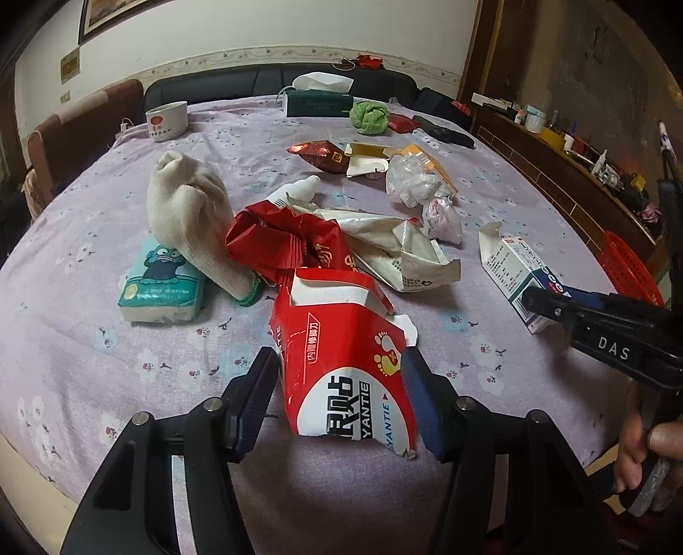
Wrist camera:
the torn red carton near <348, 363> depth (metres) = 0.103
the table near <498, 192> camera distance (metres) = 0.338
pixel <298, 378> → pixel <271, 427> length (metres) = 0.034
